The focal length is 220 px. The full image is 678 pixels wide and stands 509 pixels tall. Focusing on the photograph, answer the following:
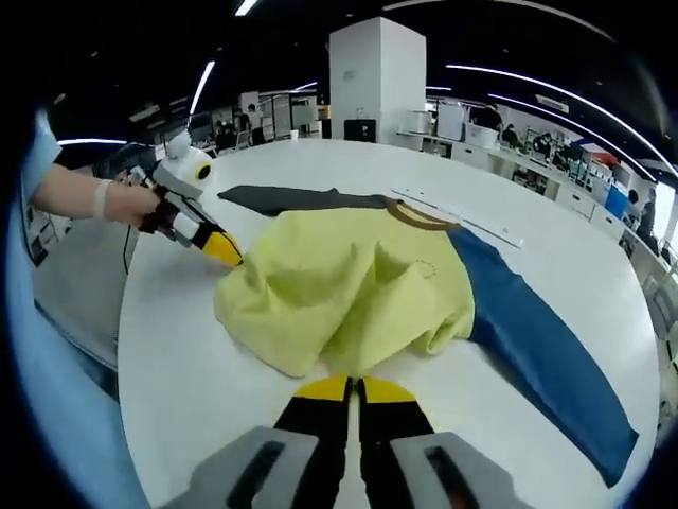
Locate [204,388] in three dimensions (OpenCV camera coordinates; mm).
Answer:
(-121, 98, 136)

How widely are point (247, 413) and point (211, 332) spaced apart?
92 mm

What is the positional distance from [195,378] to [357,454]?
145 millimetres

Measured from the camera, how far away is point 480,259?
260 millimetres

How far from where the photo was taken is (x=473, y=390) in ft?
0.456

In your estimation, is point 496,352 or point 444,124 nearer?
point 496,352

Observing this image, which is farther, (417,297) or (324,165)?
(324,165)

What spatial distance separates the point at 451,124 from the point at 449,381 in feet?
7.867

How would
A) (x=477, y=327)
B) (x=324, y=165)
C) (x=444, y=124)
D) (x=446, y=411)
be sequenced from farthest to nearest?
(x=444, y=124), (x=324, y=165), (x=477, y=327), (x=446, y=411)

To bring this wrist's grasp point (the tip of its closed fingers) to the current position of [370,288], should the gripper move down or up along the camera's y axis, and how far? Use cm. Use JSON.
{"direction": "up", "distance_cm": 4.2}

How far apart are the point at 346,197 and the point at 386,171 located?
0.851 feet

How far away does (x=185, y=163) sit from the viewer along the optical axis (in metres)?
0.188

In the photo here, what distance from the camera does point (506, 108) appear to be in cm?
356.3

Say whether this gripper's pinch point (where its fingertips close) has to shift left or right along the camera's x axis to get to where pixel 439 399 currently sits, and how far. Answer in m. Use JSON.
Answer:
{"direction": "right", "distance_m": 0.054}

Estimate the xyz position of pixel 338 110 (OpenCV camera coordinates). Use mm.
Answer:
(-177, -2237, 2546)

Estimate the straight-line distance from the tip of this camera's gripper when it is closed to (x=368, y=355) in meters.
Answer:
0.007

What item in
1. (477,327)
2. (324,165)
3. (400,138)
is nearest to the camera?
(477,327)

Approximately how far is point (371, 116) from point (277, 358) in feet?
9.435

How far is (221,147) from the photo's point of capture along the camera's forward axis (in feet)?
12.612

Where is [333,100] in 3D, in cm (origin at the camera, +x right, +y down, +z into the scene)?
(-25.7, -243.8, 251.1)

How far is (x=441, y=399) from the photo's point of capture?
137 millimetres

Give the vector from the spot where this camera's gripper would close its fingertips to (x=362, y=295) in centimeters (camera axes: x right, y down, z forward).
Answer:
(-0.3, -3.7, 3.4)

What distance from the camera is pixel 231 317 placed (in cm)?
18.7

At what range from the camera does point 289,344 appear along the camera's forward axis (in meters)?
0.155

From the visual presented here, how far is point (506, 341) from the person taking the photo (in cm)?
16.2

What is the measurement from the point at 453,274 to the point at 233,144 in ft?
17.562
